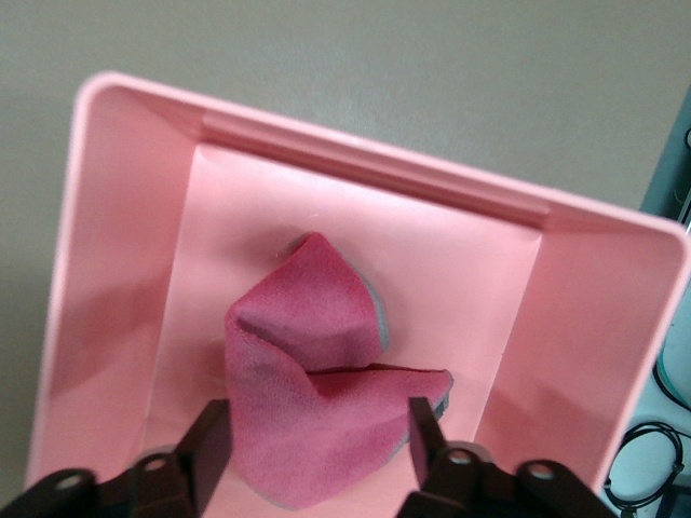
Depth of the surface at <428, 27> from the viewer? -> about 23.8 cm
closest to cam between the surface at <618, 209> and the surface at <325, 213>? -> the surface at <618, 209>
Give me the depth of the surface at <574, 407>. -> about 20.5 cm
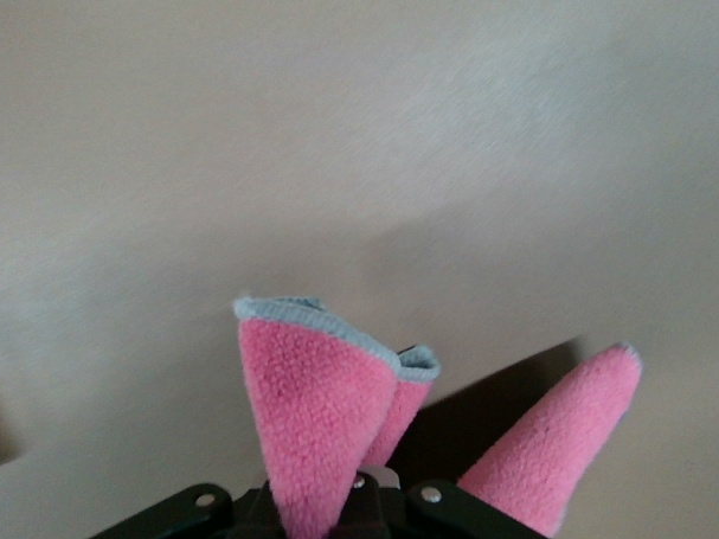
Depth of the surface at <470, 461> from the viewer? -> about 21.9 cm
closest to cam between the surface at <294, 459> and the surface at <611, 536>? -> the surface at <294, 459>
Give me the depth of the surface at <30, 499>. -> about 21.4 cm
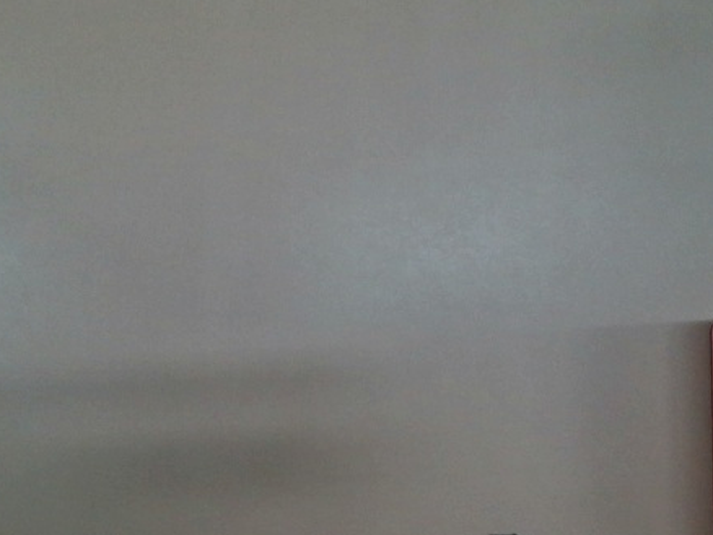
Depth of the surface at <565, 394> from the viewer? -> about 60.4 cm
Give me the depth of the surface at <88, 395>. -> about 60.4 cm
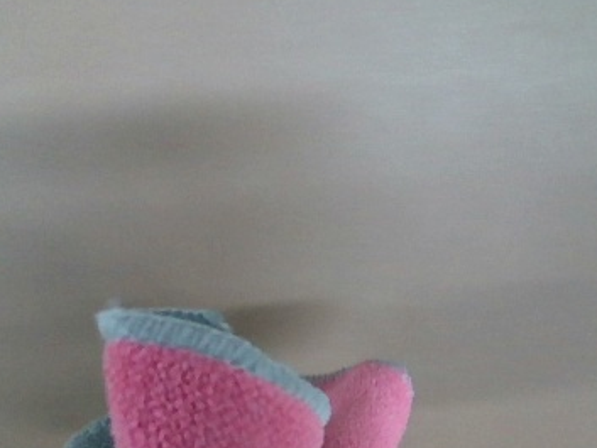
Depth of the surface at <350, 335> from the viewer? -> about 36.0 cm
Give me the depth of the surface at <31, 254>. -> about 35.1 cm
